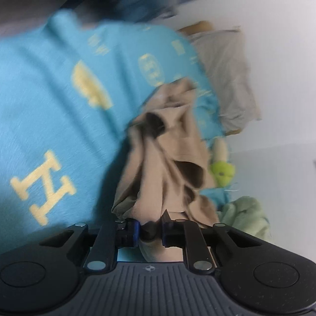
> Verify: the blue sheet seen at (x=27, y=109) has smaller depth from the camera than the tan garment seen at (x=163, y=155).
yep
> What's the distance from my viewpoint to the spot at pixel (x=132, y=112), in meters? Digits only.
0.239
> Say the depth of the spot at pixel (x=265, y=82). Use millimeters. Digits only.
1101
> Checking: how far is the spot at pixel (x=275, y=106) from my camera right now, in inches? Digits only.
46.5
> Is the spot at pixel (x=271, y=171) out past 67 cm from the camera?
yep
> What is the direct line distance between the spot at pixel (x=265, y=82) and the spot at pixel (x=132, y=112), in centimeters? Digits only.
130.5
